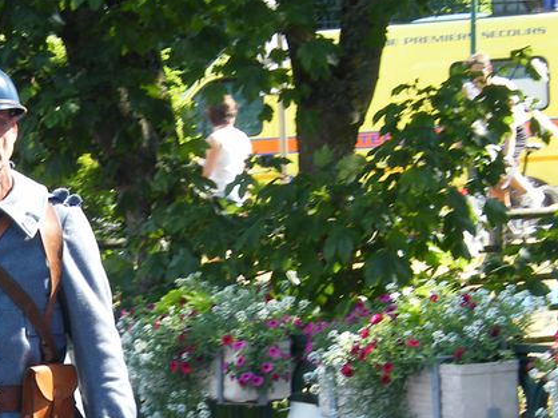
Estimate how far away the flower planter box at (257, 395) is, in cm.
769.5
